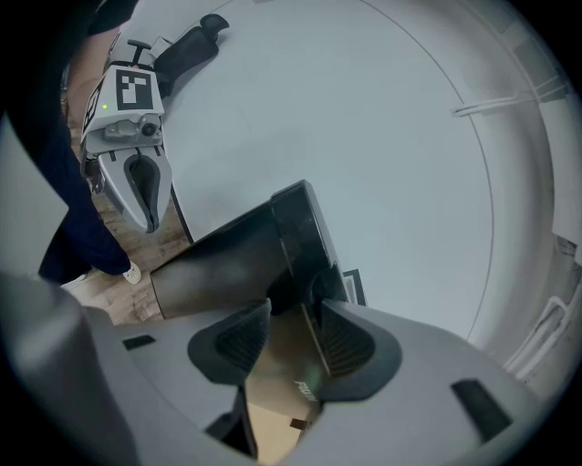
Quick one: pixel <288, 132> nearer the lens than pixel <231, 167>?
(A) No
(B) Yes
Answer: B
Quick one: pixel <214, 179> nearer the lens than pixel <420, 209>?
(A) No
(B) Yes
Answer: A
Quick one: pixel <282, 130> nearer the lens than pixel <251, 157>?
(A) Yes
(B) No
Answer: A
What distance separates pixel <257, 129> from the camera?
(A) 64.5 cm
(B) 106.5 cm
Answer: A
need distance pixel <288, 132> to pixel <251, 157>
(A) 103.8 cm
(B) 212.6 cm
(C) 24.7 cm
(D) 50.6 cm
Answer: C
